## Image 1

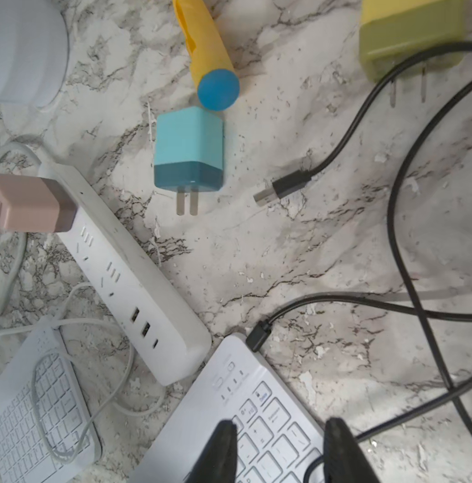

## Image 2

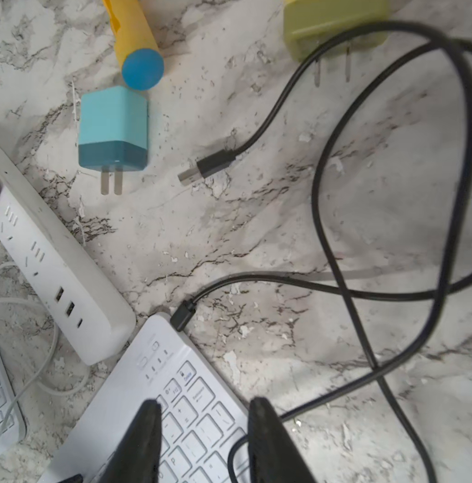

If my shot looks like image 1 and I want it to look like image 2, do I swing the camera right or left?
right

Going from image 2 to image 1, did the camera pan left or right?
left

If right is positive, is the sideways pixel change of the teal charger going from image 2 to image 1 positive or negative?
positive

